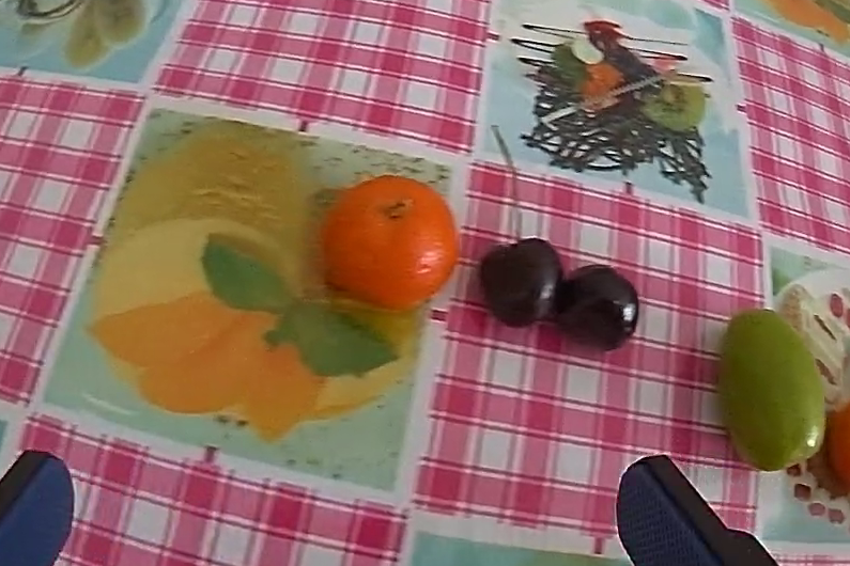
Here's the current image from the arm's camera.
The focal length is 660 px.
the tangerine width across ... 4.1 centimetres
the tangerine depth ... 18.3 centimetres
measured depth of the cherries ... 19.3 centimetres
